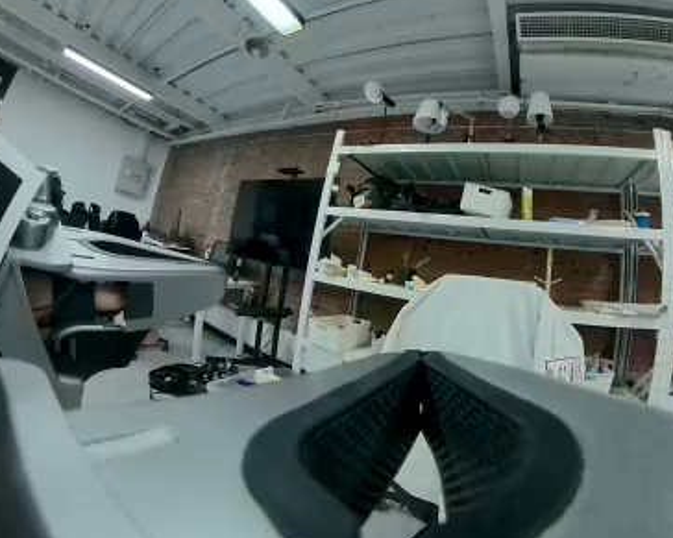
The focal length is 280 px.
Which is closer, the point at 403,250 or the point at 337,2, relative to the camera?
the point at 337,2

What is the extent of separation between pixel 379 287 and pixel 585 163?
134.8 centimetres

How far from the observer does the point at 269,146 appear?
315.3 cm

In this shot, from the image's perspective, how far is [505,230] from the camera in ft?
3.88

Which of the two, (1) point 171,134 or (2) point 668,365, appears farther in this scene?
(1) point 171,134

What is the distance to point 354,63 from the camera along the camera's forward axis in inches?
83.15

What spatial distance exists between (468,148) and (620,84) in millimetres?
1259

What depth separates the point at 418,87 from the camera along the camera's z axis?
220.7 cm

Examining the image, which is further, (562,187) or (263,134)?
(263,134)

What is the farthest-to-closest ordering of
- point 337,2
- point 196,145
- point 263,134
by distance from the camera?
1. point 196,145
2. point 263,134
3. point 337,2

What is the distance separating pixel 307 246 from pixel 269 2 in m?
1.61

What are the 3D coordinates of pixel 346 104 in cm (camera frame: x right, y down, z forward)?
(2.7, -154.9, 239.9)

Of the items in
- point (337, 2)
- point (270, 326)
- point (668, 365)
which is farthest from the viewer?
point (270, 326)

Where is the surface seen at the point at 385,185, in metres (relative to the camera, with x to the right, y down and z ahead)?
(0.295, -0.523, 1.692)

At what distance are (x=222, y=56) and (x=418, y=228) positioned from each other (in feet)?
8.67

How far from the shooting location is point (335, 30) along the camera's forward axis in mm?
1754

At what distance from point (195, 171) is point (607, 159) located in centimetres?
488.4

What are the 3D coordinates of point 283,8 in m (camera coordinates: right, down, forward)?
(-0.419, -1.458, 1.243)

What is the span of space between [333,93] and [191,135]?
9.209ft

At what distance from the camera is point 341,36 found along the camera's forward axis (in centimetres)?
180.0

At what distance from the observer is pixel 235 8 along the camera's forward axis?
5.562 feet

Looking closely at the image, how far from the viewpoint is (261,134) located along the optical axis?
327.7 centimetres

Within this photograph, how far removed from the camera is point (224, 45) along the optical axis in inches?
86.89
